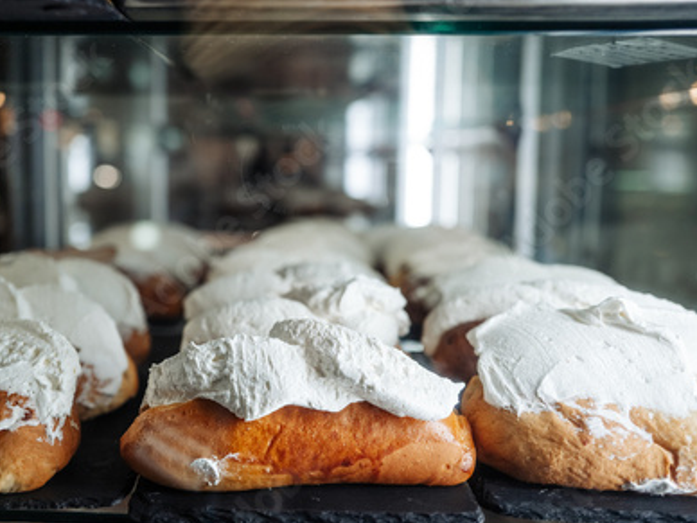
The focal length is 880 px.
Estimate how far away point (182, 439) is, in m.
0.314
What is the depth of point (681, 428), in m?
0.311
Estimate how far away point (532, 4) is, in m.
0.286
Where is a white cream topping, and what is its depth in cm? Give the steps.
Pixel: (302, 374)
Endpoints: (151, 371), (460, 385)
Size in pixels = sqrt((460 - 151)**2 + (385 - 371)**2) = 309 px
Actual size ~ 11.2 cm
Depth = focal length * actual size / size in pixels = 880 * 11.2 / 309 = 31.9 cm
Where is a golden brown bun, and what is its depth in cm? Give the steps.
Pixel: (295, 446)
Endpoints: (123, 446), (471, 450)
Size in pixels = sqrt((471 - 123)**2 + (450 - 446)**2) = 348 px
Actual size ~ 12.5 cm
Depth = focal length * actual size / size in pixels = 880 * 12.5 / 348 = 31.6 cm
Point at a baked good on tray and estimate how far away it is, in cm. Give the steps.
Pixel: (299, 414)
Endpoints: (137, 417), (464, 421)
Size in pixels = sqrt((464 - 137)**2 + (421 - 417)**2) = 327 px
Actual size ~ 11.7 cm
Depth = focal length * actual size / size in pixels = 880 * 11.7 / 327 = 31.5 cm
